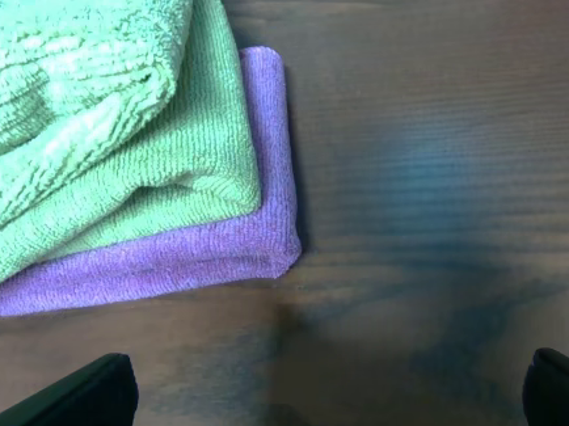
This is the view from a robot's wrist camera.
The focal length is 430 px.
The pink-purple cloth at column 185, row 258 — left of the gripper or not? yes
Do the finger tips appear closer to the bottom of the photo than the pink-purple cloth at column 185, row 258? Yes.
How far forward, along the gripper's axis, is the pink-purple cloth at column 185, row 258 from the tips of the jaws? 3.0 inches forward.
